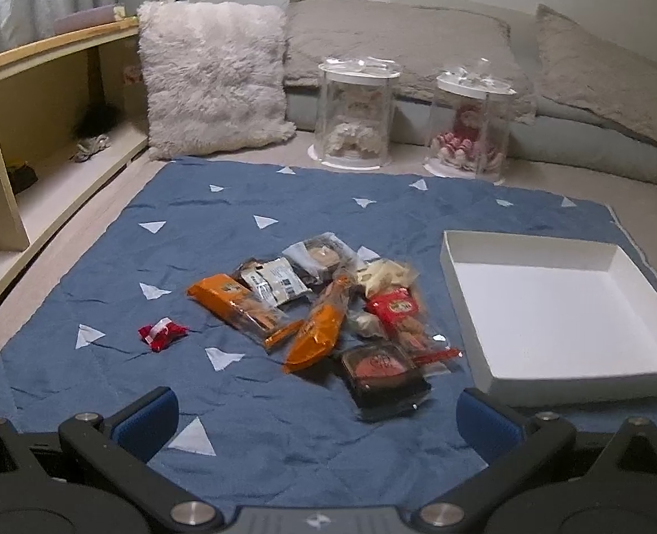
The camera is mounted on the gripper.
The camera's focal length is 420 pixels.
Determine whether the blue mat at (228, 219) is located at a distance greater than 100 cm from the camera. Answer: No
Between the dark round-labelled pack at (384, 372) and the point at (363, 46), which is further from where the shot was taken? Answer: The point at (363, 46)
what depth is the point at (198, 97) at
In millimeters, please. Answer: Approx. 822 mm
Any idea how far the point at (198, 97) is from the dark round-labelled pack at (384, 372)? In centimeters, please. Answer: Approx. 71.3 cm
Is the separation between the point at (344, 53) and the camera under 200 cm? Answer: Yes
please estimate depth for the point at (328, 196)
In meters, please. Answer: Approx. 0.763 m
